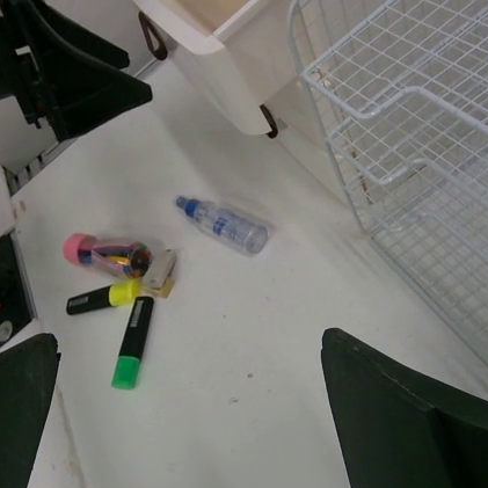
### If someone blew on the rack seen at <453, 139> from the side facing the middle of the photo, which way would it drift in the image, right or left?
Right

### Suppose a robot must pull the rack seen at <453, 139>, not push it, so it lines up with the image centre. Which side of the rack seen at <453, 139> should the gripper hold, right or left?
Left

